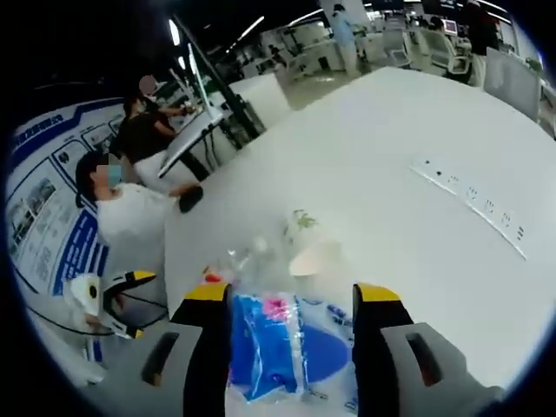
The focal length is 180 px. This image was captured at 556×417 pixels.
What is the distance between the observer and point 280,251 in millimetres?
287

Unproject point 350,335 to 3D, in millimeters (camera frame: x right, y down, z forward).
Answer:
(70, 149, 158)

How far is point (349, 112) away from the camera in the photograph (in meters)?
0.463

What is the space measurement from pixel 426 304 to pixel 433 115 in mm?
440

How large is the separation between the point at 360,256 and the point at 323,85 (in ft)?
11.712

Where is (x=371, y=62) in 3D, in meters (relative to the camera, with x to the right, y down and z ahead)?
(1.382, -2.353, 2.154)

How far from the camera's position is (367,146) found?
1.149 feet

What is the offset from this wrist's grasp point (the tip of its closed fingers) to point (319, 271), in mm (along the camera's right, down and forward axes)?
(31, 39, 113)

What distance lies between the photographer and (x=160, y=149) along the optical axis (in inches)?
45.43

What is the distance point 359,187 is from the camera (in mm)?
298

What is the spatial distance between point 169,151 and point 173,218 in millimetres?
244

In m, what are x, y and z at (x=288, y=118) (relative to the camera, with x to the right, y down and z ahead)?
(0.002, -0.294, 0.591)

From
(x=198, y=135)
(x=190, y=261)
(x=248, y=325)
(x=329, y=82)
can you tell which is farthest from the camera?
(x=329, y=82)

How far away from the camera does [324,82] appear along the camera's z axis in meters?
3.005

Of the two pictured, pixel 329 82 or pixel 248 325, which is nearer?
pixel 248 325

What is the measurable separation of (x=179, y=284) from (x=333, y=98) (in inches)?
28.60

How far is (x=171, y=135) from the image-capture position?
125.1cm

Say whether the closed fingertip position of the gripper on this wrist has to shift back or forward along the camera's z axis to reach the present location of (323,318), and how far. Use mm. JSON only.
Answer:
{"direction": "forward", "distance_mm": 55}

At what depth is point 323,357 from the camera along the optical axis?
148mm

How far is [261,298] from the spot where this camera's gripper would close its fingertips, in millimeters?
97

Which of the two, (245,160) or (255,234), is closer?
(255,234)

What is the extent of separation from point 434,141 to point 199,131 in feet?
1.935

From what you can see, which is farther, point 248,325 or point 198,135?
point 198,135

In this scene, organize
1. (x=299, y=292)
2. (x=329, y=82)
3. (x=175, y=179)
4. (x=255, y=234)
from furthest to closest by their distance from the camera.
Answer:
(x=329, y=82) → (x=175, y=179) → (x=255, y=234) → (x=299, y=292)

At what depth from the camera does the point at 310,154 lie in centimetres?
41.1

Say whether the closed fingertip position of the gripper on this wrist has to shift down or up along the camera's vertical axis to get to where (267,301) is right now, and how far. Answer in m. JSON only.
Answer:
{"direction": "down", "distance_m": 0.061}

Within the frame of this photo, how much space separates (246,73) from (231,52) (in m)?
0.801
